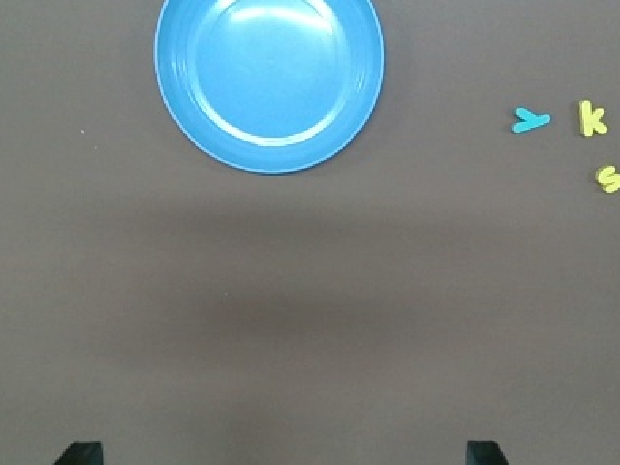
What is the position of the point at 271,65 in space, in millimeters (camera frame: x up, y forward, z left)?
(149, 544, 34)

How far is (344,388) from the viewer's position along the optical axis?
2.082 ft

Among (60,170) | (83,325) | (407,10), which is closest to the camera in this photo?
(407,10)

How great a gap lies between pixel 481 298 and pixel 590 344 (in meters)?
0.126

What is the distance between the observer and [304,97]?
55.0 centimetres

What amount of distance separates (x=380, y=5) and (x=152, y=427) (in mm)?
479

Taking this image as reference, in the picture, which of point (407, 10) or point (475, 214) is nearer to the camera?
point (407, 10)

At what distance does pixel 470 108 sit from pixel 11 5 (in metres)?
0.420

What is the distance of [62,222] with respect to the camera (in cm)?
59.3

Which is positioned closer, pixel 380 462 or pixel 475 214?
pixel 475 214

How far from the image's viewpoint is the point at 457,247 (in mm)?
594

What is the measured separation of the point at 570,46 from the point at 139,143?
0.403 meters

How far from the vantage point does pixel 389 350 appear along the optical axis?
2.043 ft

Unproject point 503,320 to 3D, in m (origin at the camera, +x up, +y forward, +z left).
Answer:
(-0.088, 0.613, -0.195)

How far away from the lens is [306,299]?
610mm

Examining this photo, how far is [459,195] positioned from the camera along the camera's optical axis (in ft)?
1.903

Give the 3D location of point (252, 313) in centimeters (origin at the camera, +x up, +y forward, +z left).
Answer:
(-8.1, 61.5, 5.7)

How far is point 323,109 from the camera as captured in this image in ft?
1.813

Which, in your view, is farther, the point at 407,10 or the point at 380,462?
the point at 380,462

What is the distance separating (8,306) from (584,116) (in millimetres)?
585

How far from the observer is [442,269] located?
1.968 ft

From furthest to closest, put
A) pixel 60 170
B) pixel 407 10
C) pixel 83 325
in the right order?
1. pixel 83 325
2. pixel 60 170
3. pixel 407 10

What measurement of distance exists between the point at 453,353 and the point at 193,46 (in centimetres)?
38.8
